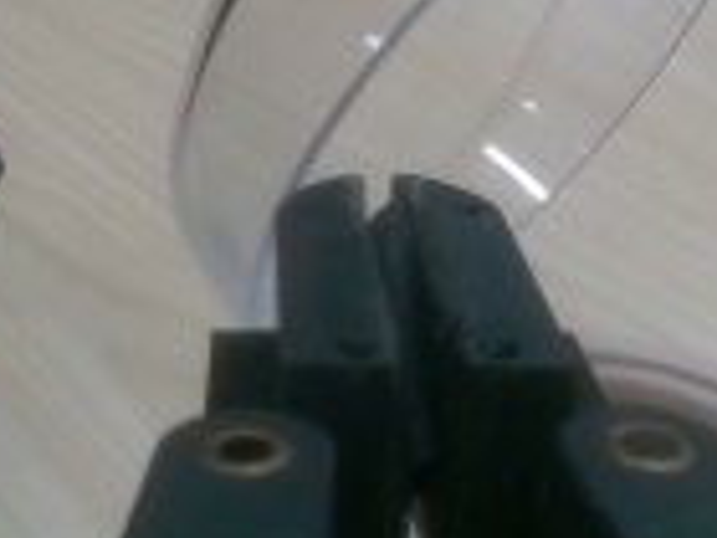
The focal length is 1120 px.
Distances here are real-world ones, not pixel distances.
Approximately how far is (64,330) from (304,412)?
221 mm

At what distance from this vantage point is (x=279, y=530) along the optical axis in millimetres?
63

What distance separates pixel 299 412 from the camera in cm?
7.7

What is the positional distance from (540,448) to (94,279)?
0.788 ft

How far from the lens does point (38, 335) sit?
0.283 meters

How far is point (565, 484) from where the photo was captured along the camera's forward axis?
0.071 m

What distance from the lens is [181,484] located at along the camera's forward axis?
6.7cm

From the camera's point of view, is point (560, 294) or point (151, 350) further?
point (560, 294)

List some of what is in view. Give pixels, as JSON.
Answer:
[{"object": "clear round lid", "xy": [473, 2]}]

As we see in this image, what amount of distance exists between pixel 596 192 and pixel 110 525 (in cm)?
18.7

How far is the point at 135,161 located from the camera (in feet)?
1.126

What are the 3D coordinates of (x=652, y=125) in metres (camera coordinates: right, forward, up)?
(0.099, 0.385, 0.049)

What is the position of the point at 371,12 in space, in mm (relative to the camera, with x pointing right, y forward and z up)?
(1, 112, 26)

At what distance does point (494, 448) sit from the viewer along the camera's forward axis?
0.252 ft

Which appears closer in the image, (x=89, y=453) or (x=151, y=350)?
(x=89, y=453)

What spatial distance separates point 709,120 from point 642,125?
26mm

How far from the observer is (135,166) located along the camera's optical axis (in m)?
0.342
